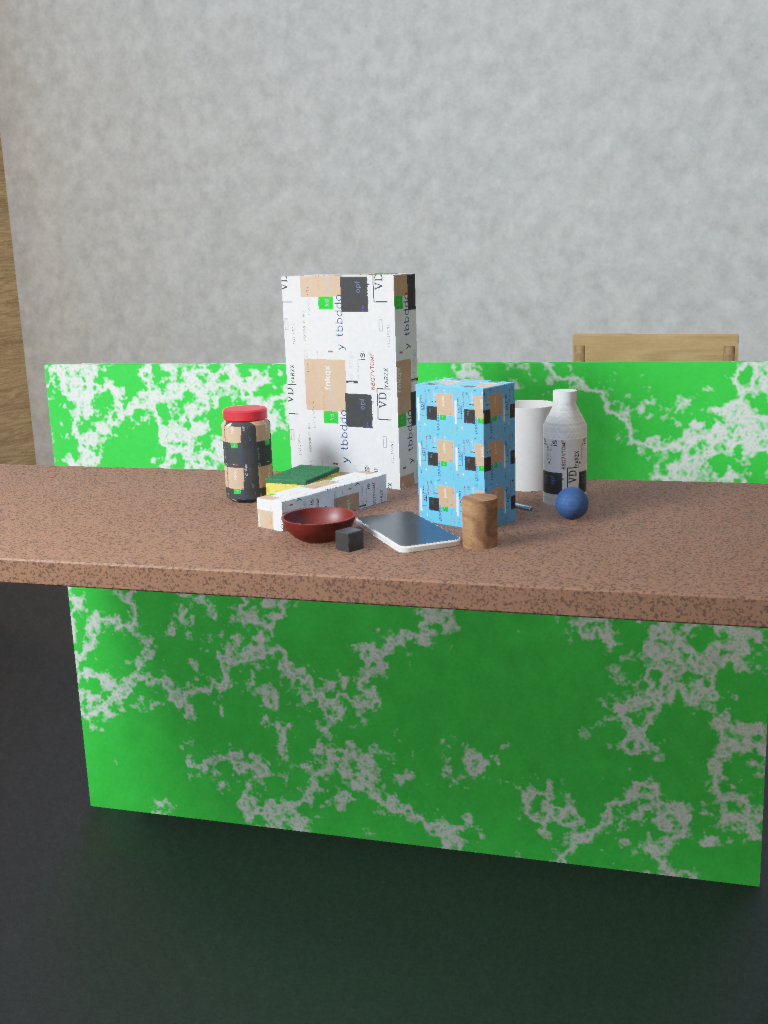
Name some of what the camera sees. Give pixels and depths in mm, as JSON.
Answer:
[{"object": "jar", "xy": [246, 452], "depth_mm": 1503}, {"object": "cube", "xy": [349, 539], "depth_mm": 1263}]

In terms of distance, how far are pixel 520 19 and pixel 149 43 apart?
5.327 ft

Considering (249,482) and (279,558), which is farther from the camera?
(249,482)

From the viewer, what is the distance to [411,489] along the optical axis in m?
1.571

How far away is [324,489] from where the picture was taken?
4.644 ft

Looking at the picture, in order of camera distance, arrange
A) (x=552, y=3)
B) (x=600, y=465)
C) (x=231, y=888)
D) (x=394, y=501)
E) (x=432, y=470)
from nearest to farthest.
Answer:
(x=432, y=470)
(x=394, y=501)
(x=600, y=465)
(x=231, y=888)
(x=552, y=3)

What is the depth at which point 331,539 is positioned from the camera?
1.302 meters

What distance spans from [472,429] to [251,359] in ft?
12.247

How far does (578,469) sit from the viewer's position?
143.4 centimetres

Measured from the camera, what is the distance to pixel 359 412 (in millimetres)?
1579

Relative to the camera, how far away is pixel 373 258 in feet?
15.111

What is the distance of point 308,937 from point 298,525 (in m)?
0.903

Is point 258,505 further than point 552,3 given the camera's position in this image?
No

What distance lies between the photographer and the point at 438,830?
212.3 centimetres

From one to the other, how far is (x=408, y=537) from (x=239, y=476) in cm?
32.2

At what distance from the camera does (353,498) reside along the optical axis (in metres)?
1.454

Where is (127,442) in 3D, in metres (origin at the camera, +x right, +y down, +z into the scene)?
(-0.477, -0.129, 2.117)

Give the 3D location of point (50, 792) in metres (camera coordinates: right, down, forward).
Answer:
(-0.705, 0.593, 2.405)
